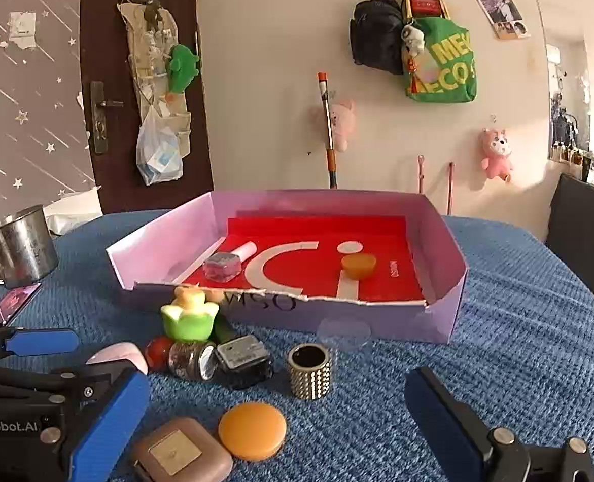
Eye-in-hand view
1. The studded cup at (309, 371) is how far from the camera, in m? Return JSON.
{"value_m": 0.173}
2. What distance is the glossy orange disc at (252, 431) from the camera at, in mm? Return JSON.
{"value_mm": 143}
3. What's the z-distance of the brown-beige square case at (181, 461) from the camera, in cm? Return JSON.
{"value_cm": 12.2}
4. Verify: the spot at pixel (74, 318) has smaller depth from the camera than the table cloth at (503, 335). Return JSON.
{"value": false}
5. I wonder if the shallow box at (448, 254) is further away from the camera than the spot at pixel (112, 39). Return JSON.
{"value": false}
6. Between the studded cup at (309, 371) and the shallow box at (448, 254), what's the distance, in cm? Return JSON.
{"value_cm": 16.7}
